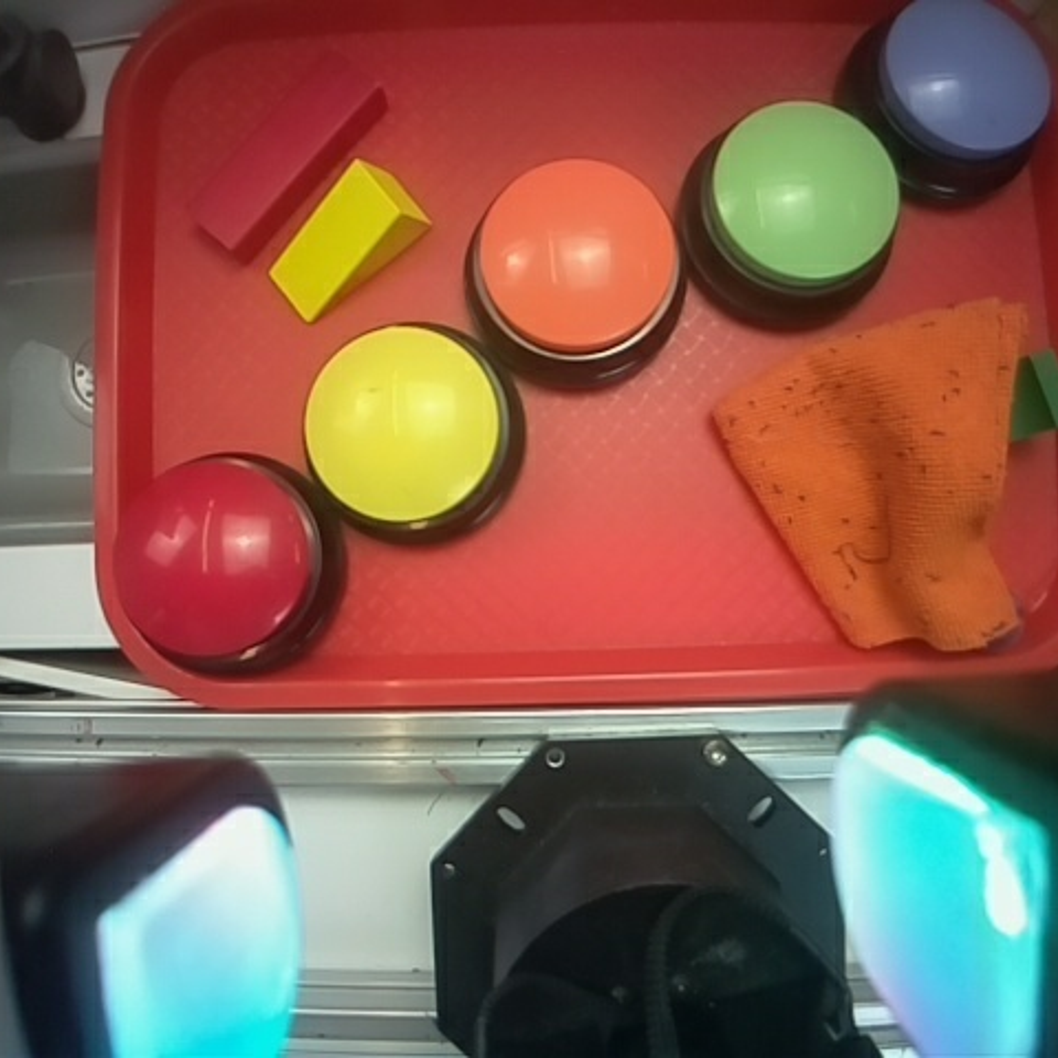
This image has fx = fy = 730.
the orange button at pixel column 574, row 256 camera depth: 26.1 cm
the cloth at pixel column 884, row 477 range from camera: 26.0 cm
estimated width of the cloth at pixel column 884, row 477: 9.4 cm
